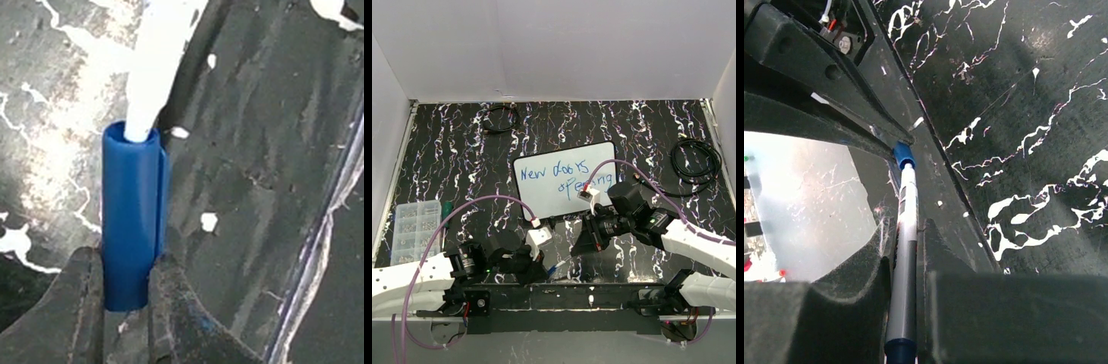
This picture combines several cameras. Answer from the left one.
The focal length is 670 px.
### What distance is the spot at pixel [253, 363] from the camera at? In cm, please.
Around 8.6 cm

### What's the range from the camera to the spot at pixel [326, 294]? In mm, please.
Around 233 mm

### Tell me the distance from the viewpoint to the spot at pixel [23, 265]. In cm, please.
Around 18.9 cm

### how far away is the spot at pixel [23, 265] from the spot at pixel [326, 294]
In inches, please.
Around 4.2 in

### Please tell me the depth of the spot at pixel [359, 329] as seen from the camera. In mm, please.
Around 238 mm

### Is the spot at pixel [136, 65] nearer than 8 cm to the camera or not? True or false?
False

